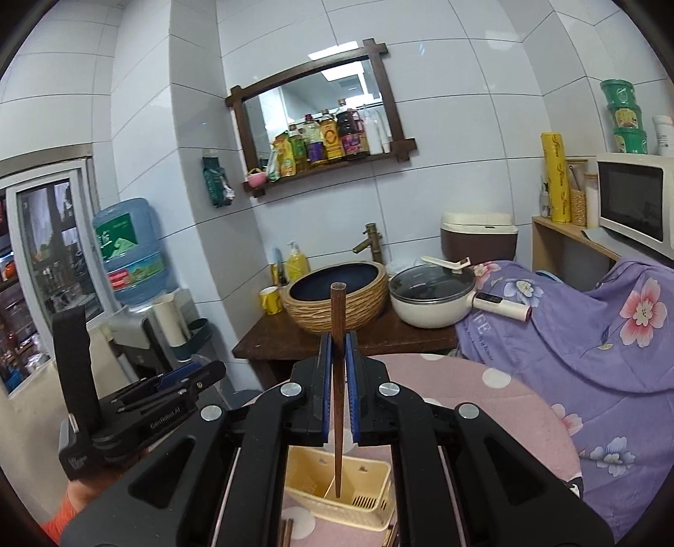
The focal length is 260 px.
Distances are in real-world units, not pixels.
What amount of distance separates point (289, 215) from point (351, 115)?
532 mm

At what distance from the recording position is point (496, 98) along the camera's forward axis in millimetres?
769

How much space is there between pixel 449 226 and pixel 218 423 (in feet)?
3.02

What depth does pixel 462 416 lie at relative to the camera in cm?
6.3

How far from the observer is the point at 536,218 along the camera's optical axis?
88.4 centimetres

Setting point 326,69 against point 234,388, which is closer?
point 326,69

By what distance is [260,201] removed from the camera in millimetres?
1175

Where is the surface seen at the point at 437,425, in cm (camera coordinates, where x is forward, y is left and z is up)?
(6.6, -3.1, -4.8)

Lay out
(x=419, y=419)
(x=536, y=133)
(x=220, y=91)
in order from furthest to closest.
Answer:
1. (x=220, y=91)
2. (x=536, y=133)
3. (x=419, y=419)

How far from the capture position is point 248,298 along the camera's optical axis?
1075 mm

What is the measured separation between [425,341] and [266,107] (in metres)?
1.19

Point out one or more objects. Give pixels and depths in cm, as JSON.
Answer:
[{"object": "dark wooden chopstick", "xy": [337, 337], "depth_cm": 12.1}, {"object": "pale yellow plastic utensil caddy", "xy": [366, 483], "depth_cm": 27.4}]

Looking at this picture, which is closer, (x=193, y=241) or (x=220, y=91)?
(x=193, y=241)

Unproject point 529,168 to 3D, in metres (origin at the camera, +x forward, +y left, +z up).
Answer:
(0.841, -0.849, 0.453)

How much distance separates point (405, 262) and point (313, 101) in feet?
2.76

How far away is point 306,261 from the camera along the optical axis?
3.945 ft

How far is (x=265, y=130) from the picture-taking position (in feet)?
3.50

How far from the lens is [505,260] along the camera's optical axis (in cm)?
77.2
